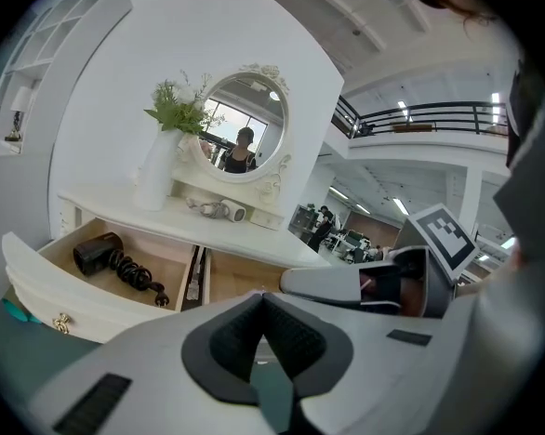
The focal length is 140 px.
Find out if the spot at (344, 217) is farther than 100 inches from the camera Yep
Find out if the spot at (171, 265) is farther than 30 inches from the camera Nope
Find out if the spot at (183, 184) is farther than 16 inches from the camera Yep
